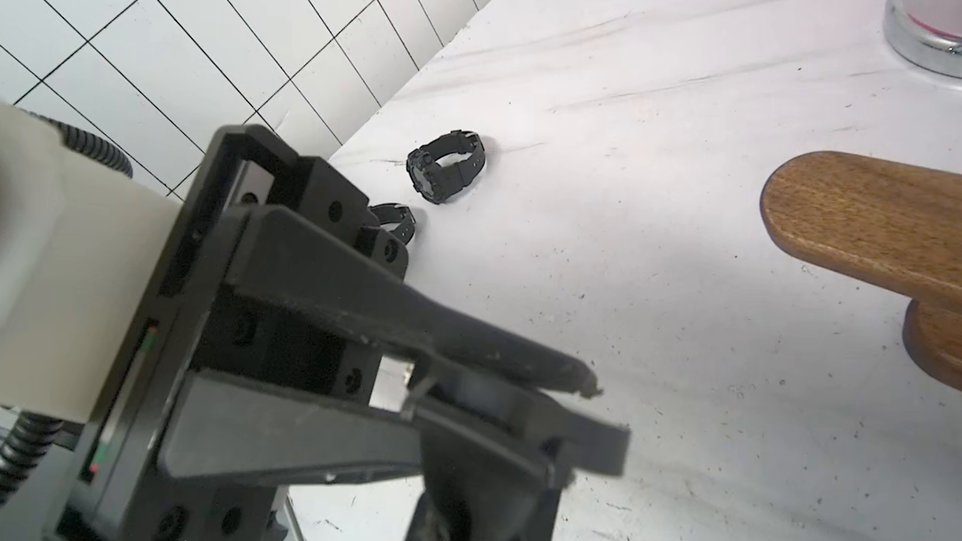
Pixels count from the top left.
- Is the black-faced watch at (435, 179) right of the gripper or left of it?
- Left.
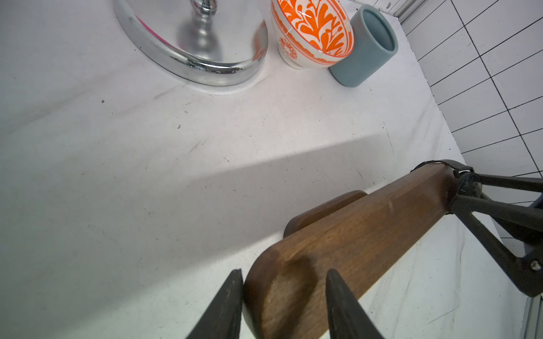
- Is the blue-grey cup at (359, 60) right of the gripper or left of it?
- Right.
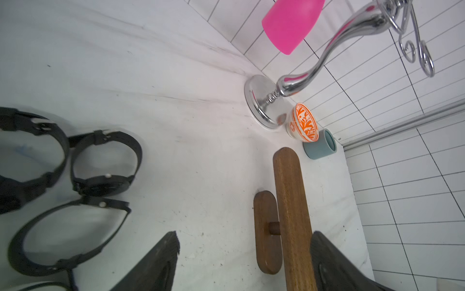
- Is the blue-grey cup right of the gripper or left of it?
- Right.
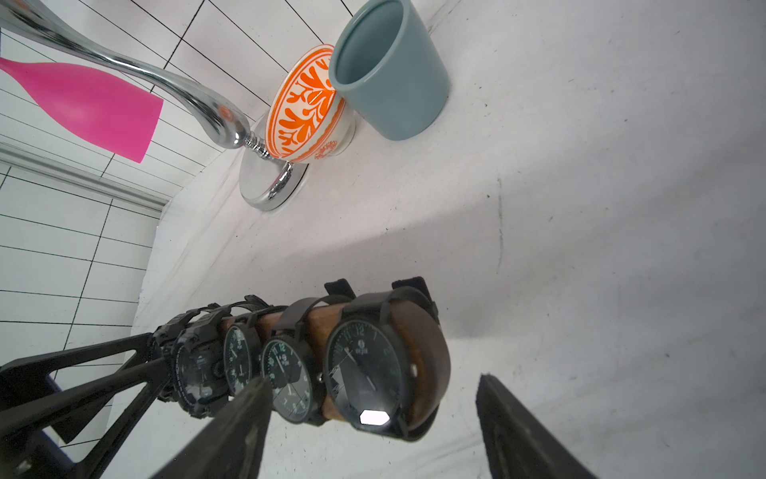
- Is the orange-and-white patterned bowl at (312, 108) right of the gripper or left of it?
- Left.
